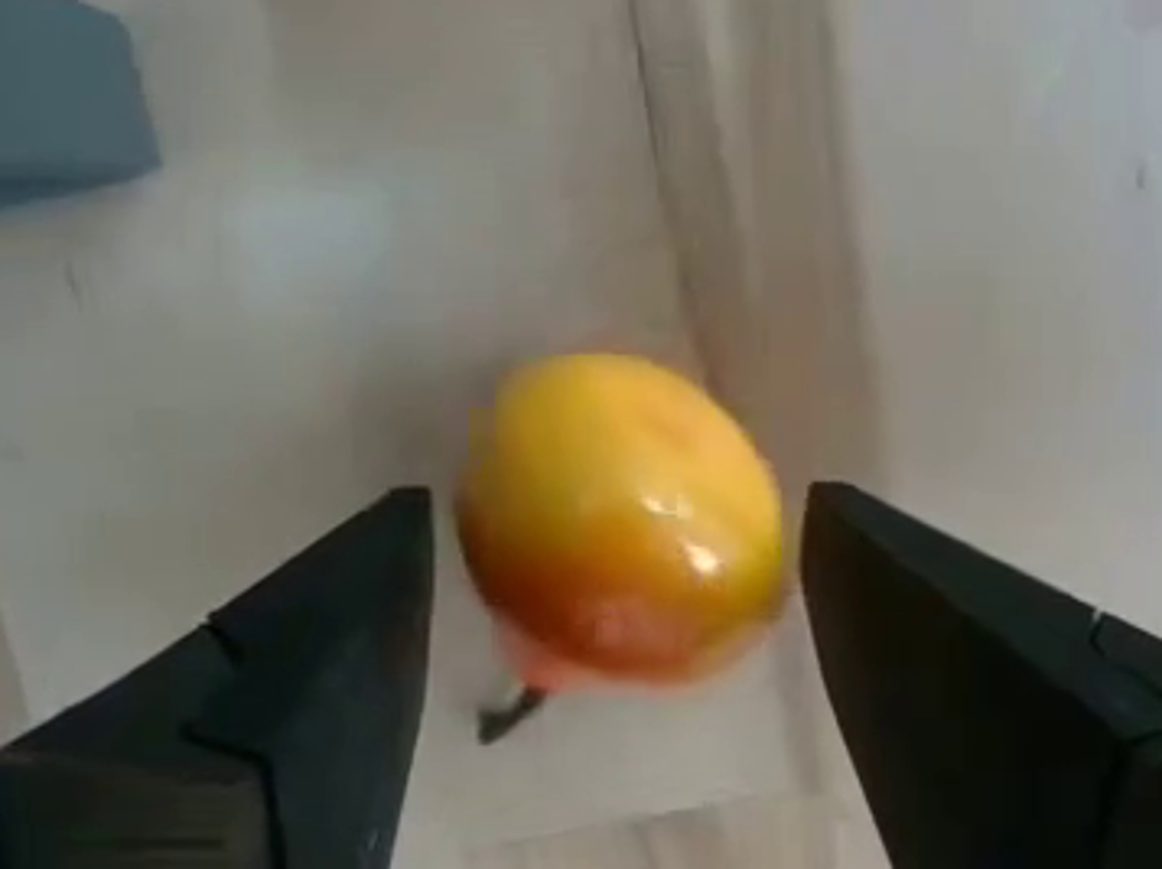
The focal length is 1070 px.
Prompt: Grasp planning: width of the yellow-orange toy fruit near x=623, y=515? Give it in centimetres. Just the number.
Response: 3.0

Prompt: distance from camera to the yellow-orange toy fruit near x=623, y=515? Give it in centimetres. Just the number.
Response: 9.2

